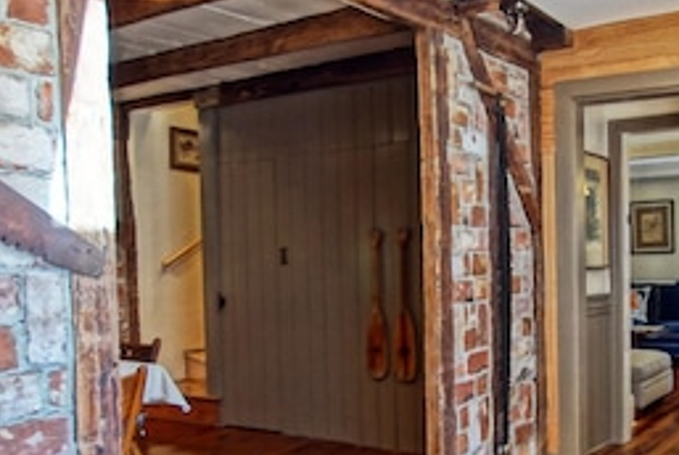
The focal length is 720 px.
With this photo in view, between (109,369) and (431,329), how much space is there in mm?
1473

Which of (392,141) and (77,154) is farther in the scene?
(392,141)

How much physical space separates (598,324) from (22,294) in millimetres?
3200

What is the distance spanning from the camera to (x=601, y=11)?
3.36m

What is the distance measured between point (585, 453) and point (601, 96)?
1.92 metres

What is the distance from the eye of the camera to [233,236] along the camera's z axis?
5355 millimetres

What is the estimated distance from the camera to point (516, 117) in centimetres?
362

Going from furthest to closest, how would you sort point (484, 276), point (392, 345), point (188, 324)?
point (188, 324) > point (392, 345) > point (484, 276)

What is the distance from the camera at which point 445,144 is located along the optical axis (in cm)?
311

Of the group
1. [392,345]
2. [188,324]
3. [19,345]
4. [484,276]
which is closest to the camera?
[19,345]

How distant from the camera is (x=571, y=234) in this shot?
368cm

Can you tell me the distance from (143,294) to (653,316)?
5.24m

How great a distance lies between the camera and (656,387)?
510 centimetres

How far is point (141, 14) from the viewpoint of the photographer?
370 centimetres

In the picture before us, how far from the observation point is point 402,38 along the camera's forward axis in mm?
4064

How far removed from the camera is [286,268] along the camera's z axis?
5020 millimetres

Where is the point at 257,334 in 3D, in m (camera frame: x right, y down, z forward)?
(-0.51, 0.76, 5.20)

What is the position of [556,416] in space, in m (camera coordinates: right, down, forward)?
(1.17, 1.02, 3.68)

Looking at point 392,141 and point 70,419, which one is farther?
point 392,141

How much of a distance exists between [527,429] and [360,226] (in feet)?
5.47

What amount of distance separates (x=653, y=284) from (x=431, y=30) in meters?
6.71

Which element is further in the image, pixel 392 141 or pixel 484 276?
pixel 392 141

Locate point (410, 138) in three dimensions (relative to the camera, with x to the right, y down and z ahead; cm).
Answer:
(46, -51, 435)
